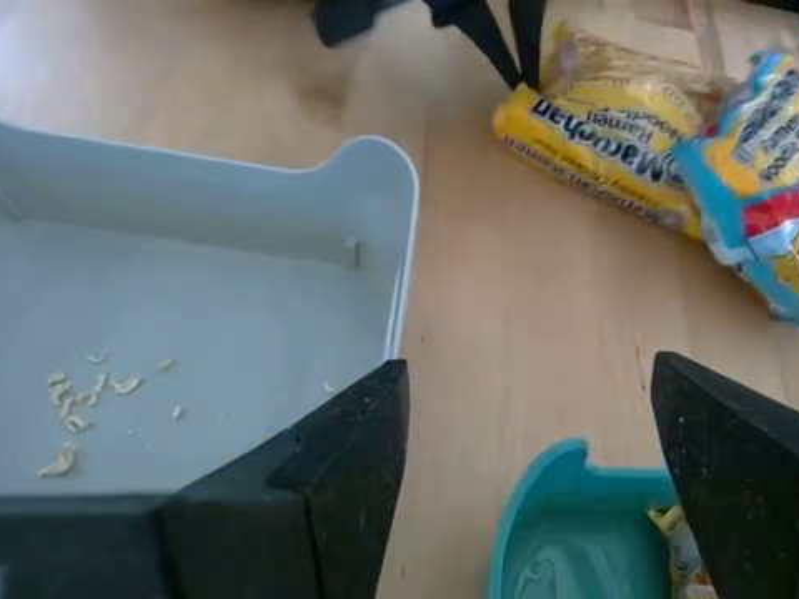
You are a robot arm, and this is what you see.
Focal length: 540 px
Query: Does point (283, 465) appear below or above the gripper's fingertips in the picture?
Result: below
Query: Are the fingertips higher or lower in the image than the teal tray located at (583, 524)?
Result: higher
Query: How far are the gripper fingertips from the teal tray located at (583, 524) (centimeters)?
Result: 12.4
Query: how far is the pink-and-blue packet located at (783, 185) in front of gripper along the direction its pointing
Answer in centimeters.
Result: 15.4
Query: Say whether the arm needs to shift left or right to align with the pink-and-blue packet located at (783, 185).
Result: right
